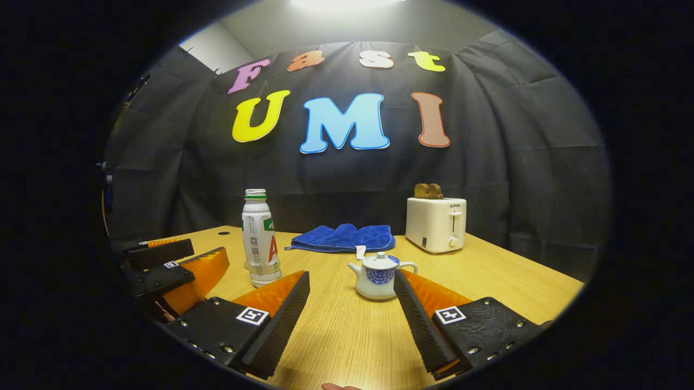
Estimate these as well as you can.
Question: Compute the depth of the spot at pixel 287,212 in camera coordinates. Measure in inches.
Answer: About 27.6 in.

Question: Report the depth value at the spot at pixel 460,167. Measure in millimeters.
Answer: About 629 mm.

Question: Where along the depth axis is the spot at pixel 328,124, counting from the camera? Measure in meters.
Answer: About 0.663 m.

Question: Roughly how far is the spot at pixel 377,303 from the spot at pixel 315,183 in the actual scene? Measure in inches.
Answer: About 21.8 in.

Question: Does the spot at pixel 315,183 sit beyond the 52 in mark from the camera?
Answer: No.

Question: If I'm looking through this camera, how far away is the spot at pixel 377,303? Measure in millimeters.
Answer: About 228 mm.

